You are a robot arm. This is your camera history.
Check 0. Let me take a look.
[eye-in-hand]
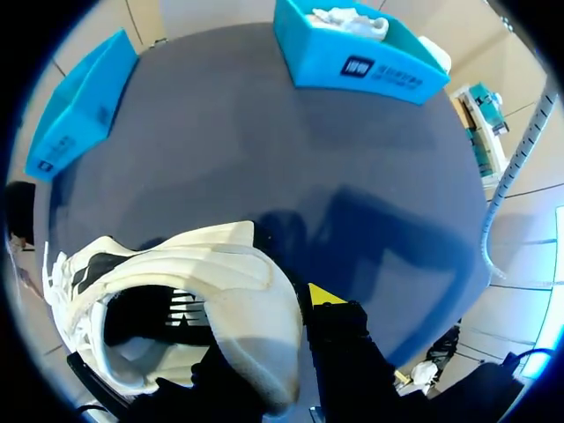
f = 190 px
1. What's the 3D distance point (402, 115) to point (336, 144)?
Roughly 224 millimetres in a straight line.
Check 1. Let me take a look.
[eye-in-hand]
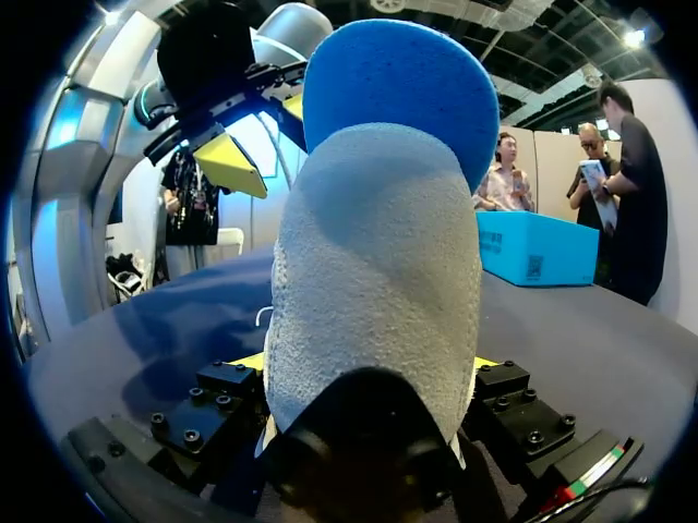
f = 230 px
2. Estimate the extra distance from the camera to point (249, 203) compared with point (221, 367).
Depth difference is 1566 millimetres.
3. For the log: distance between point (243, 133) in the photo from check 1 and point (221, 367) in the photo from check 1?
2040 millimetres or so.
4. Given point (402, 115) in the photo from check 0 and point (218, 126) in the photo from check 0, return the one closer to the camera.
Point (218, 126) in the photo from check 0 is closer to the camera.
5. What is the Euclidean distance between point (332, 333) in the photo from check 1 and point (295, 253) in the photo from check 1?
24 millimetres
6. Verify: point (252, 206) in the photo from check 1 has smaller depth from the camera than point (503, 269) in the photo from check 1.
no
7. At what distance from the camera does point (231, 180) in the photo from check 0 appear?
Looks like 253 millimetres.
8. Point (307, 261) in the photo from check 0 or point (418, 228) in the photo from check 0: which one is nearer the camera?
Point (307, 261) in the photo from check 0, it seems.
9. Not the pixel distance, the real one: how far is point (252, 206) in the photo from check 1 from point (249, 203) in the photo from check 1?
~41 millimetres
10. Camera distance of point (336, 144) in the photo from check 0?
Roughly 290 millimetres.
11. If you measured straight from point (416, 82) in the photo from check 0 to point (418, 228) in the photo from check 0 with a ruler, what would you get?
Estimated: 328 millimetres.
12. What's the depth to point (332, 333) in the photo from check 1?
53 millimetres, roughly.
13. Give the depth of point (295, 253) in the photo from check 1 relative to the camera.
60 millimetres.
